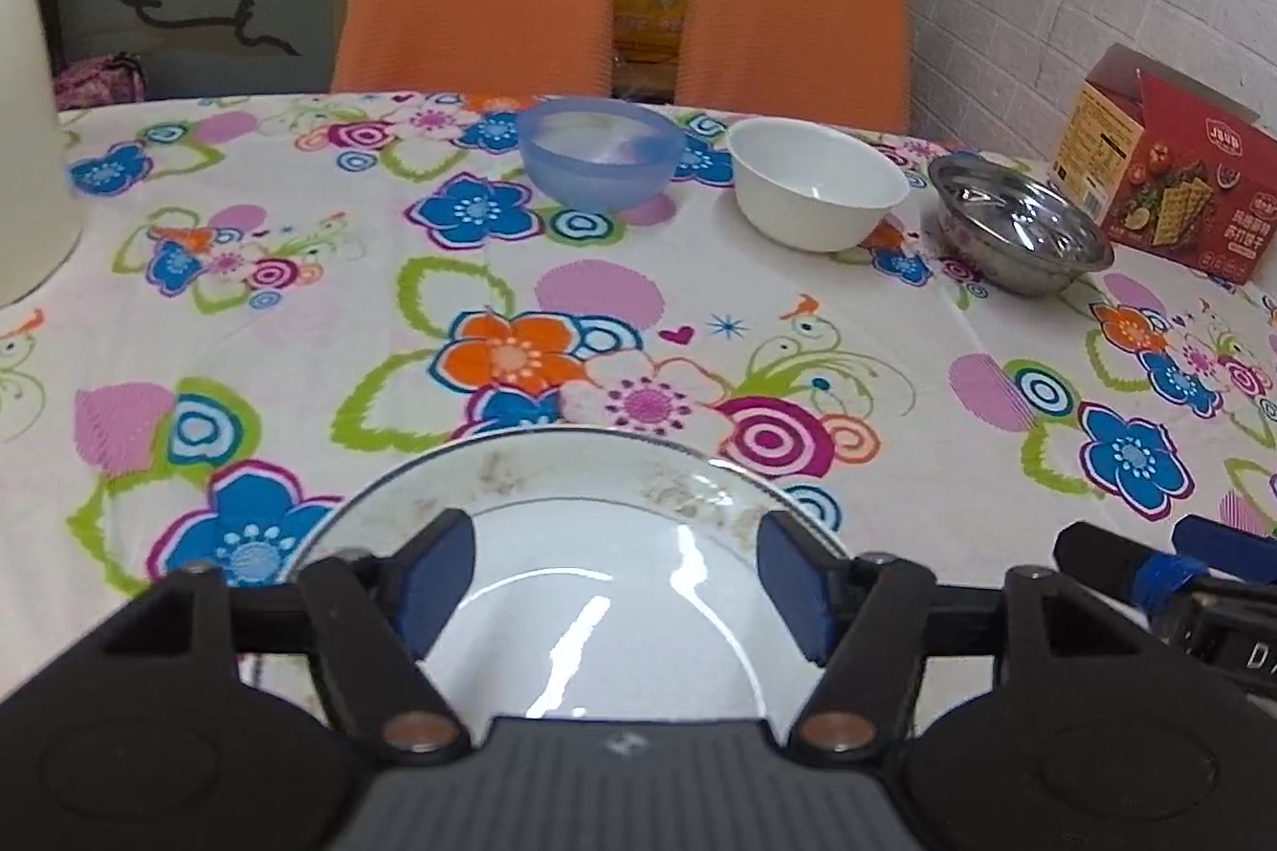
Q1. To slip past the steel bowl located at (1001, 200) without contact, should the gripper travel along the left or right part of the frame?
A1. left

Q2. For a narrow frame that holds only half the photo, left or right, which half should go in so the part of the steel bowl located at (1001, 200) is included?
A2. right

